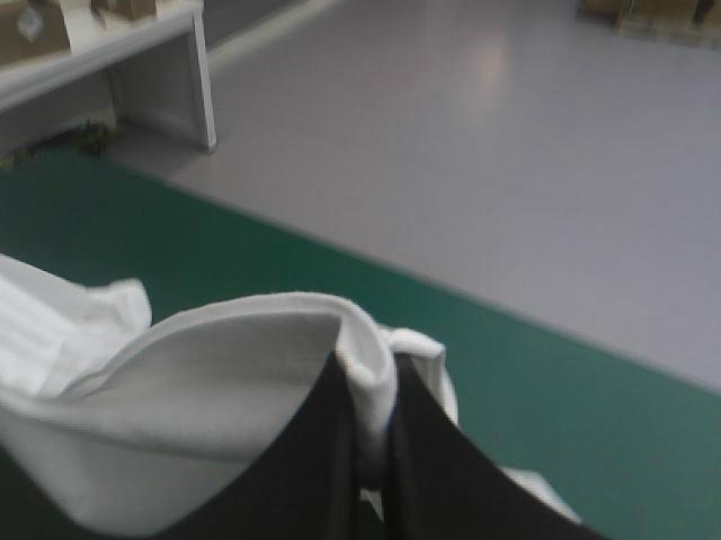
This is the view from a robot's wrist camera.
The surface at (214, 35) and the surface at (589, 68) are 2.24 m apart.
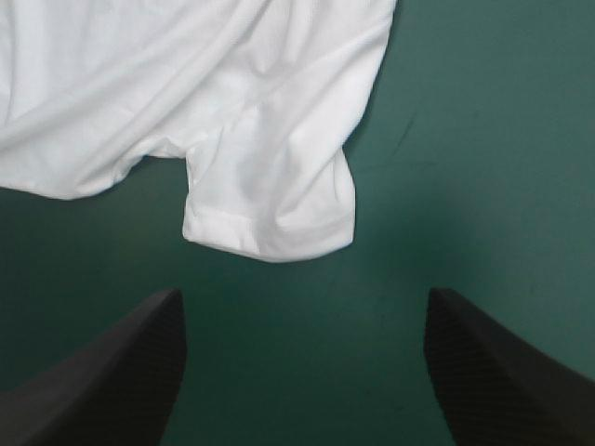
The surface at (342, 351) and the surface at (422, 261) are 0.07 m apart.
